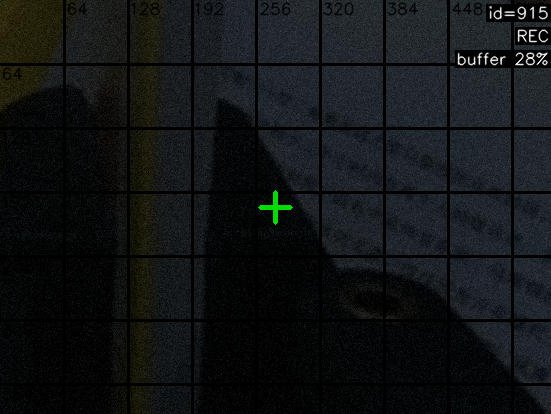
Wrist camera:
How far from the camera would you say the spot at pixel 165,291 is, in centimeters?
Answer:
About 7.9 centimetres.
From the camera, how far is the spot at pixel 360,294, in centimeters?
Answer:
About 8.0 centimetres.
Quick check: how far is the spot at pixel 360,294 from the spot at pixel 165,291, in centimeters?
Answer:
About 1.6 centimetres.
